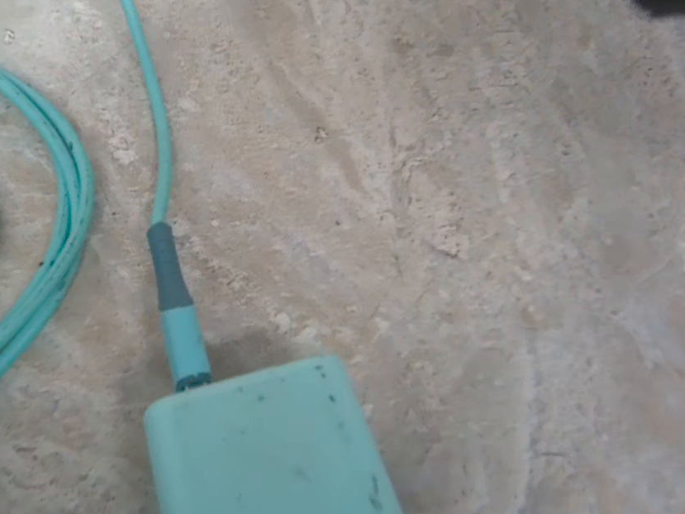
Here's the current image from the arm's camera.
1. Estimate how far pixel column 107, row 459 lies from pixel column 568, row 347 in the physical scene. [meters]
0.113
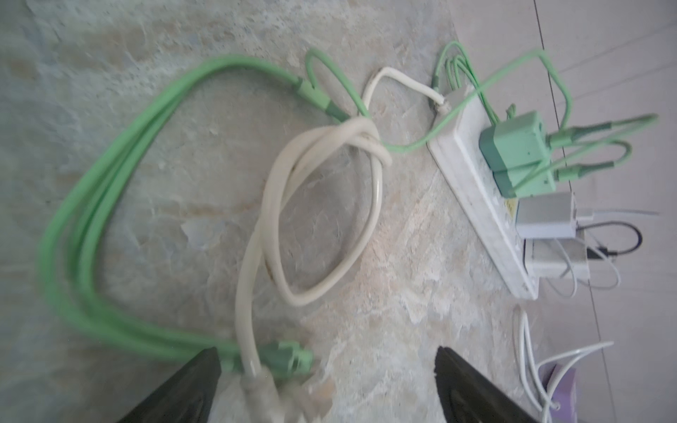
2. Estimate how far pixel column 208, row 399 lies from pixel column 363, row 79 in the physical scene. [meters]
0.204
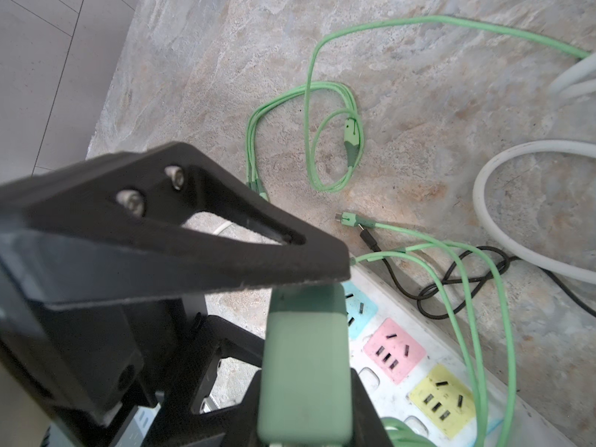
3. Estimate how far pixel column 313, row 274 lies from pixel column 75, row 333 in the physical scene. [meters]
0.068
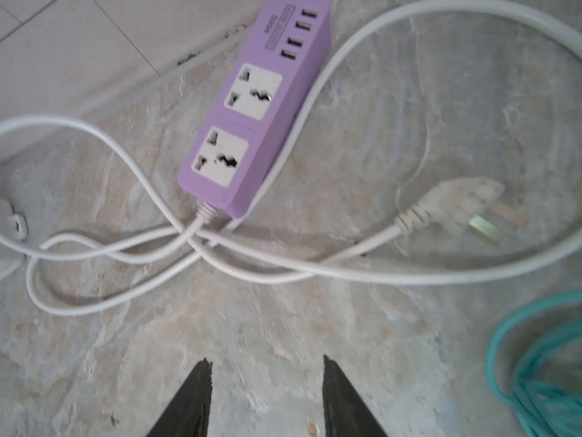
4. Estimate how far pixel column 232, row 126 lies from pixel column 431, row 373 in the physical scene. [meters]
0.207
